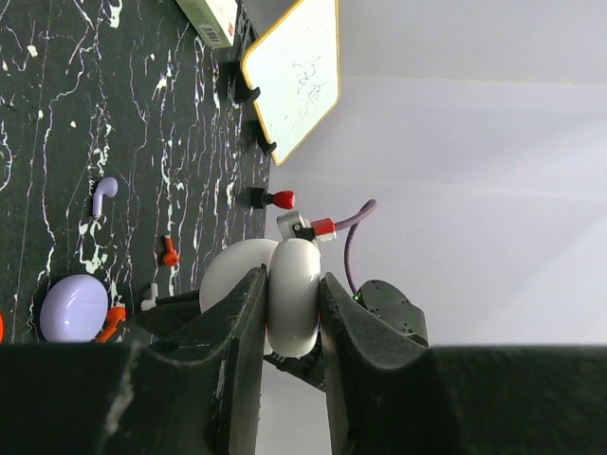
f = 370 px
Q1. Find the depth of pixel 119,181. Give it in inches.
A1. about 12.1 inches

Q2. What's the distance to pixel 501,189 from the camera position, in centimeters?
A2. about 77.2 centimeters

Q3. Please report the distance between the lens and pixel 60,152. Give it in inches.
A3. about 9.6 inches

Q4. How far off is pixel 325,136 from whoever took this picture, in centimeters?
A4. about 84.4 centimeters

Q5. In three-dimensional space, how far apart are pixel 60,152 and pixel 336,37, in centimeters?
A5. about 54.3 centimeters

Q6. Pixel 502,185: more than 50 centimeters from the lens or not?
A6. yep

